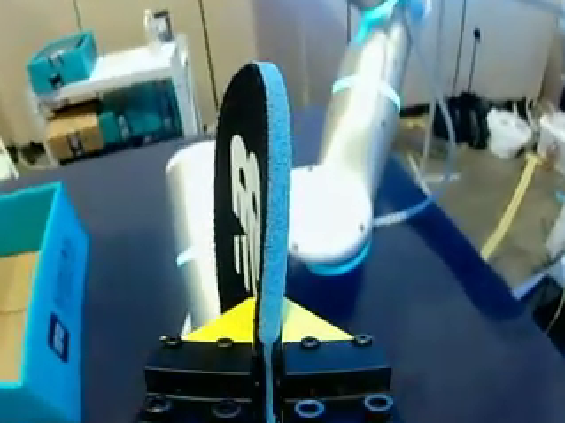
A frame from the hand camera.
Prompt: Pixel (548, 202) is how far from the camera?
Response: Approx. 66.9 inches

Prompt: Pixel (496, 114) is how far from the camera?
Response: Approx. 80.6 inches

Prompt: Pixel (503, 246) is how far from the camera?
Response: Approx. 59.8 inches

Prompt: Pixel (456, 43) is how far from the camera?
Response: Approx. 79.9 inches

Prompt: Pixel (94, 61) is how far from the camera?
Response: Approx. 61.9 inches

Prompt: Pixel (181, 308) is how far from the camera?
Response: Approx. 21.1 inches

